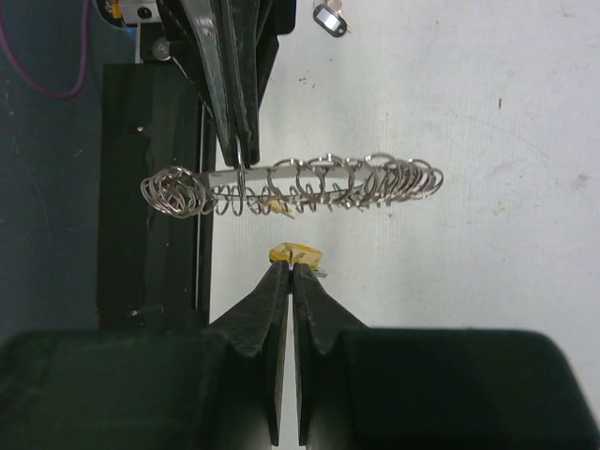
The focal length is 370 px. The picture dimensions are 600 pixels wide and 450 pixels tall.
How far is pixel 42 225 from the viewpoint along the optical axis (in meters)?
0.50

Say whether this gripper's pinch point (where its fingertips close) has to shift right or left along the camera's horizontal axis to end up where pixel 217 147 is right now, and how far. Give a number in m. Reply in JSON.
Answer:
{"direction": "left", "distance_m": 0.099}

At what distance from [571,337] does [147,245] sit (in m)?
0.53

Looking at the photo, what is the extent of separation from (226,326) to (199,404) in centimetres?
4.7

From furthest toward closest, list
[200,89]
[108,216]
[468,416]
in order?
[108,216]
[200,89]
[468,416]

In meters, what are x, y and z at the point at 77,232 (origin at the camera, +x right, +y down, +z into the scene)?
(-0.299, 0.011, 0.497)

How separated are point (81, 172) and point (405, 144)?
428mm

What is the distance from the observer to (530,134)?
0.43 metres

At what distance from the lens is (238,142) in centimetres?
12.9

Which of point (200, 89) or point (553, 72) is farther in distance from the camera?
point (553, 72)

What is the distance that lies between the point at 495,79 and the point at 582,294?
0.27 m

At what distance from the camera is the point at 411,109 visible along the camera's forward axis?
44.7cm

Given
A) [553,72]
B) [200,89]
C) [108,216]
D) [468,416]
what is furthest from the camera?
[108,216]

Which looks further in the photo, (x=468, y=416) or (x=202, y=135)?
(x=202, y=135)

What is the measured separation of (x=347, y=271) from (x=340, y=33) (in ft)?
0.97

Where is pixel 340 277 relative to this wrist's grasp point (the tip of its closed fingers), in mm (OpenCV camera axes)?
(56, 48, 308)

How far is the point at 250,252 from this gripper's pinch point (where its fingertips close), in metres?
0.33

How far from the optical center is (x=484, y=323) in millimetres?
439

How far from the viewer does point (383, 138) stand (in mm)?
451

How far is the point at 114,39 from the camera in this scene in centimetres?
49.1

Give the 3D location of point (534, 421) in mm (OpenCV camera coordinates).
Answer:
(19, 16, 29)

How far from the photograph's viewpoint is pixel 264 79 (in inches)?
6.44

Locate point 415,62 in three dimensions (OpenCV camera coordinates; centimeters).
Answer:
(14.3, -19.6, 44.6)

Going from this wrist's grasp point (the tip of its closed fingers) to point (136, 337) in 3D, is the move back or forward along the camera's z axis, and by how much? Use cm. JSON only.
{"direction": "back", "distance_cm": 11.6}

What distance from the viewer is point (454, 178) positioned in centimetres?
44.2

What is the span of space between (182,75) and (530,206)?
1.515ft

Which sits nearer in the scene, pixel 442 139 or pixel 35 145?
pixel 442 139
